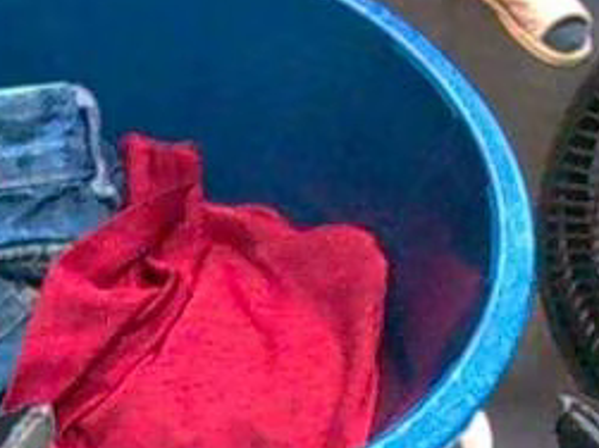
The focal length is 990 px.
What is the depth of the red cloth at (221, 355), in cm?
44.0
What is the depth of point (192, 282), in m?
0.48
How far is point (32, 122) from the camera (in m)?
0.45
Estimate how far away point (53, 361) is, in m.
0.45
